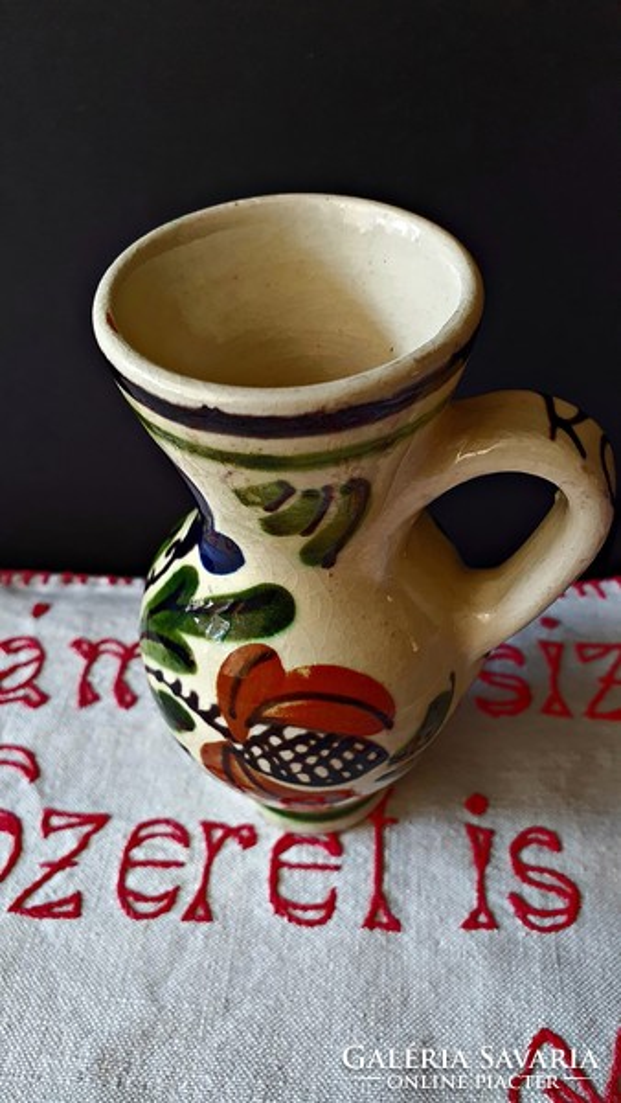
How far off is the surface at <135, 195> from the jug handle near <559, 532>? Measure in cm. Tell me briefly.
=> About 14.6 cm apart.
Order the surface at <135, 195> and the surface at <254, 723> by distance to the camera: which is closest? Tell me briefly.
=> The nearer one is the surface at <254, 723>.
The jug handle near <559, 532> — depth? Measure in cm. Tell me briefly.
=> Estimated at 36.7 cm.
